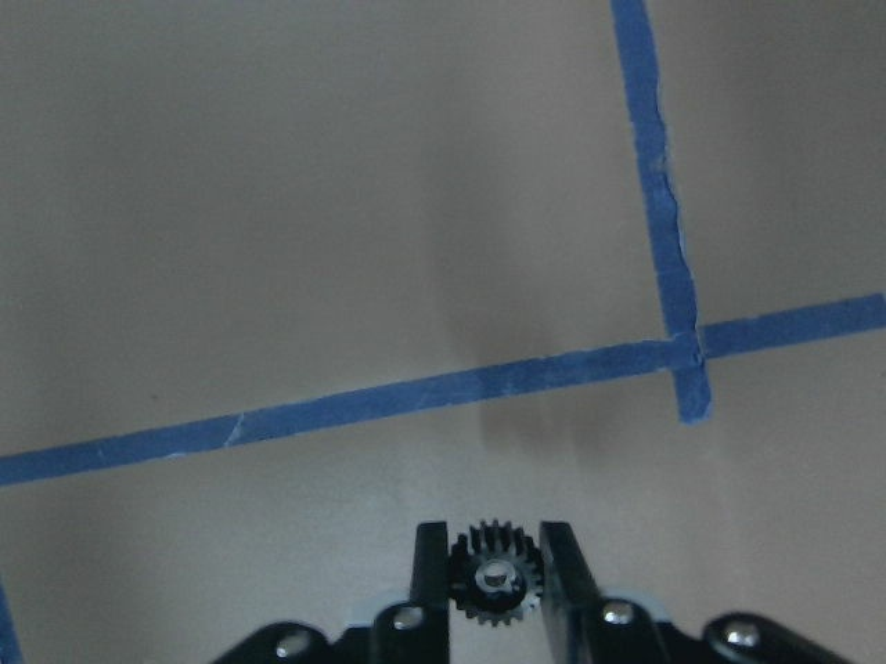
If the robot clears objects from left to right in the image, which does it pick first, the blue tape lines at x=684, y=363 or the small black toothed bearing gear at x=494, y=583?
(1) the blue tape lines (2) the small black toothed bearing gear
(2)
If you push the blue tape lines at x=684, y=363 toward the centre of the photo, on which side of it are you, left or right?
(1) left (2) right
(2)
